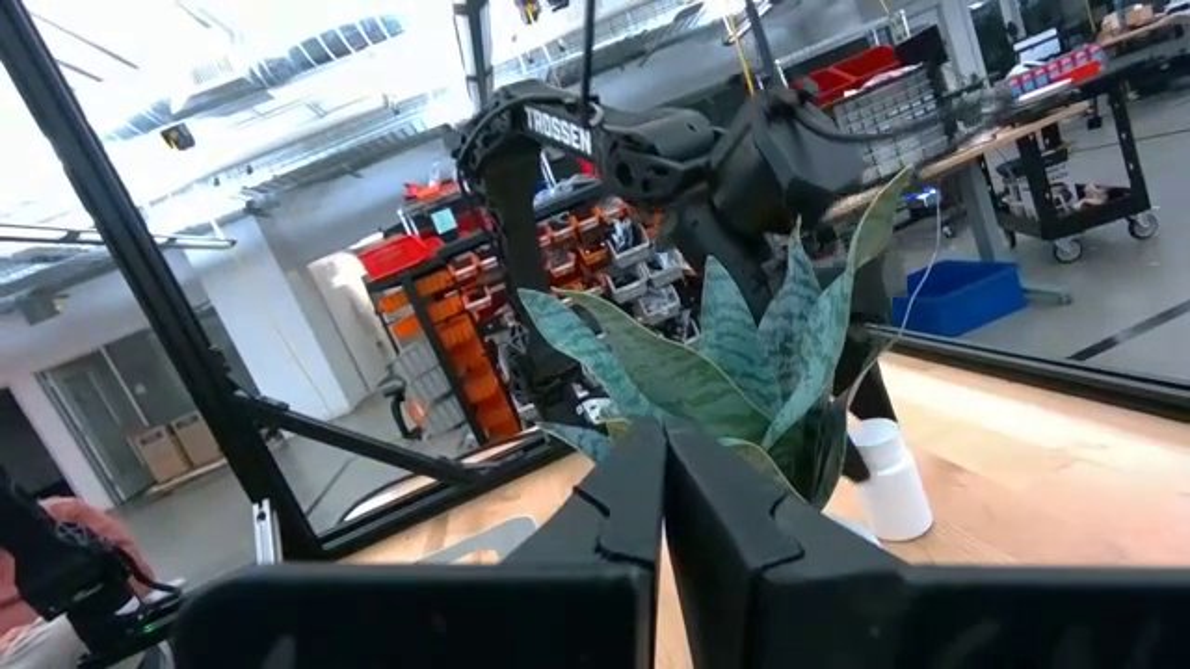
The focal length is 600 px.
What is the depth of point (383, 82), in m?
4.52
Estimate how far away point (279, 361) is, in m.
4.80
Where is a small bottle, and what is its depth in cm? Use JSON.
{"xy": [895, 502], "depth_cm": 38.6}
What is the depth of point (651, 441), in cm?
9.1
